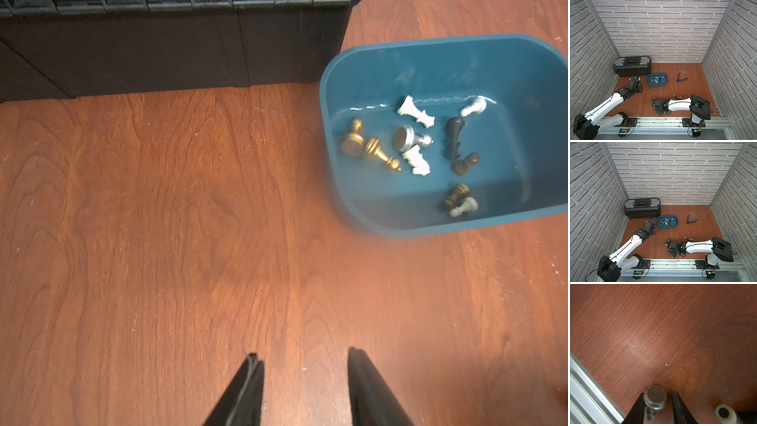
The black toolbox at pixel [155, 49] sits 209 millimeters from the camera.
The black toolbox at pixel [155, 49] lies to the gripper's left.
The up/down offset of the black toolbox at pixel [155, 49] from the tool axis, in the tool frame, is 116 millimeters up.
